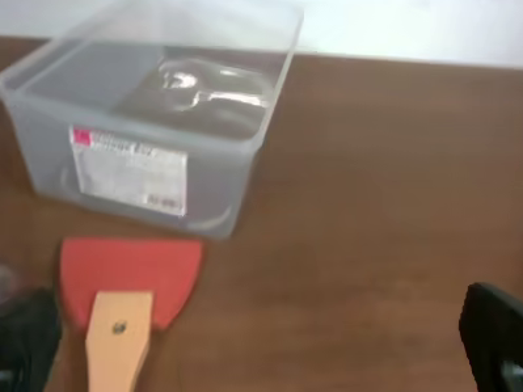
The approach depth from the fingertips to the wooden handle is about eleven centimetres.
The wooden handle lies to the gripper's left.
